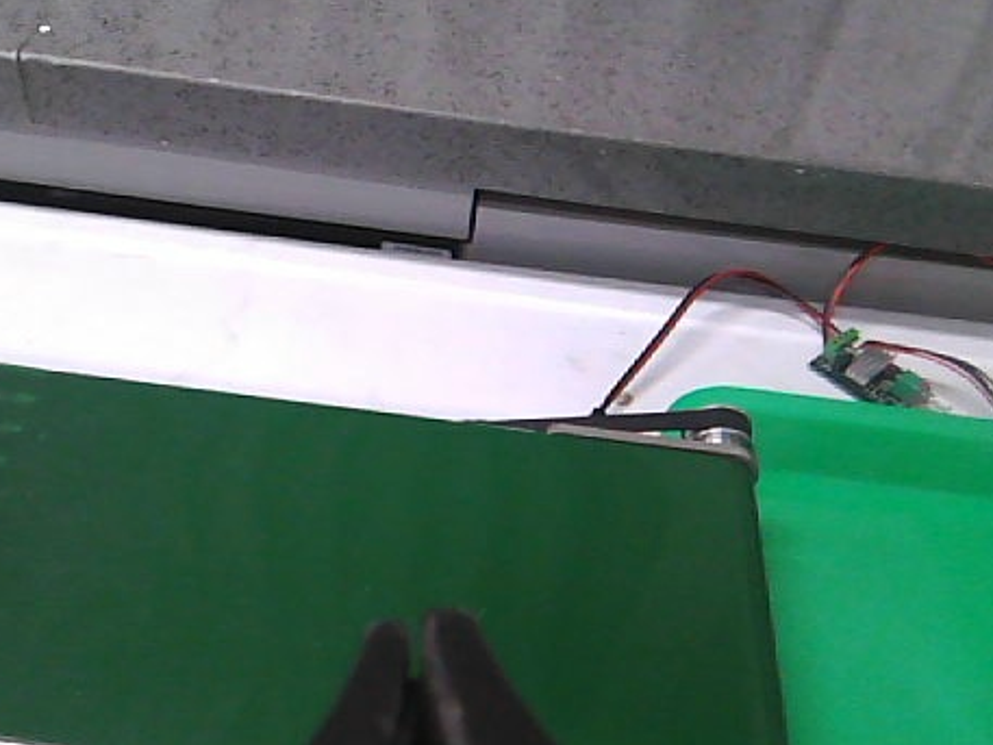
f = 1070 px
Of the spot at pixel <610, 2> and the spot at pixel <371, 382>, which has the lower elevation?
The spot at pixel <371, 382>.

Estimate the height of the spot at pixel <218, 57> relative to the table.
0.092 meters.

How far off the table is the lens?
0.355 meters.

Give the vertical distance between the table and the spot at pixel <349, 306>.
0.000 meters.

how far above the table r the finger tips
0.249 meters.

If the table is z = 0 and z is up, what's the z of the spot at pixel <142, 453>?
0.065 meters.

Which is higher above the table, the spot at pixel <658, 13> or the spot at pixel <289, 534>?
The spot at pixel <658, 13>.

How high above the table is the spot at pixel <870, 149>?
0.092 meters.

